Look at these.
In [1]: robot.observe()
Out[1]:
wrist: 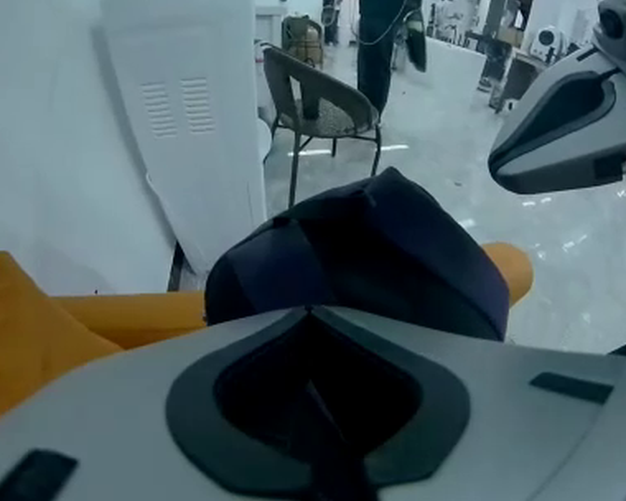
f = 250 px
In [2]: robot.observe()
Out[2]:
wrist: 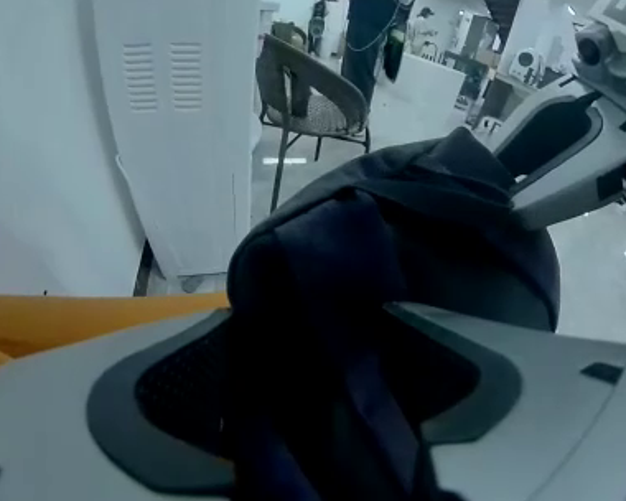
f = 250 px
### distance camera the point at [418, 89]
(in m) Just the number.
2.822

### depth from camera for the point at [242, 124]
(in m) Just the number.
0.428

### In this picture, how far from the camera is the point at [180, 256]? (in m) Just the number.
0.681

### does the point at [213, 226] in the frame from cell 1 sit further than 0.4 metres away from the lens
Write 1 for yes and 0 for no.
1

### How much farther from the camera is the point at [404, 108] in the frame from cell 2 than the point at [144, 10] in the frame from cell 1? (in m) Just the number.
2.487

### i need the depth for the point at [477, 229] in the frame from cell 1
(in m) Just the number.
1.186

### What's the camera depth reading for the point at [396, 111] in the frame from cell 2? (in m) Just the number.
2.551

